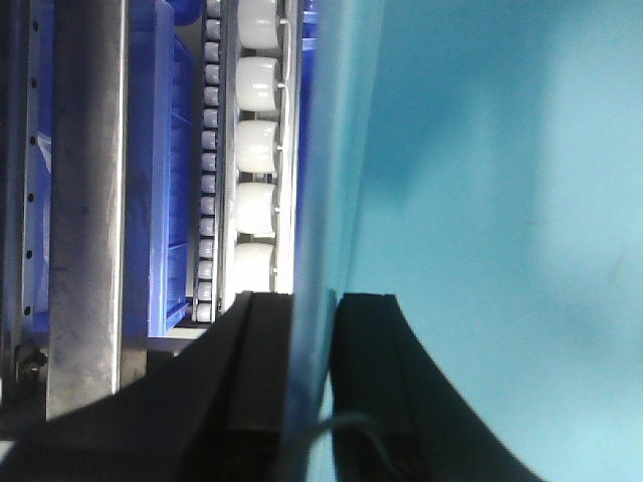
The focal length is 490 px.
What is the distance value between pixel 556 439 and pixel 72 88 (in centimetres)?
27.9

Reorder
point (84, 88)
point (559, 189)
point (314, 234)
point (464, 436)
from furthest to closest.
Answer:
point (84, 88)
point (559, 189)
point (314, 234)
point (464, 436)

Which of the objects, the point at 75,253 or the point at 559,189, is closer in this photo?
the point at 559,189

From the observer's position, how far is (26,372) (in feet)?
1.11

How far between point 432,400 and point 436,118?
13.8 cm

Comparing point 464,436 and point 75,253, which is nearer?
point 464,436

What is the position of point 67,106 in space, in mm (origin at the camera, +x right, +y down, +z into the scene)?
(-128, -59, 264)

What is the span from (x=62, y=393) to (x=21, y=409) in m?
0.08

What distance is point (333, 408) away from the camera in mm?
91

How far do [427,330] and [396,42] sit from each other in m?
0.12

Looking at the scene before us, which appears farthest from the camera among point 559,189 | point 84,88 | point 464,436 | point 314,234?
point 84,88

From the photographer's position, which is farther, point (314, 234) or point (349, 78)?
point (349, 78)

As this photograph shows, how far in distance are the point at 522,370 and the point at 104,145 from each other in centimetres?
22.7

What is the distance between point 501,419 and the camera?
0.21 m

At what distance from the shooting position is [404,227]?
20.4 cm

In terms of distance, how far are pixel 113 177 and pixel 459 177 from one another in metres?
0.18

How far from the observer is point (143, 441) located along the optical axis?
62 millimetres

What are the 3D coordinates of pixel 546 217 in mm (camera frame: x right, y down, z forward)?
(91, -1, 192)

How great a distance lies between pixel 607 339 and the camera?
195 mm

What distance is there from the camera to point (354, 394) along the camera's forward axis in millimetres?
81

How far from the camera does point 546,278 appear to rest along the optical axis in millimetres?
194

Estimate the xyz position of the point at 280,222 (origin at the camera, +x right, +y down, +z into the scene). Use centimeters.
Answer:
(-1.8, 0.2, 30.6)

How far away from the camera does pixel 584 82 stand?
0.19 m
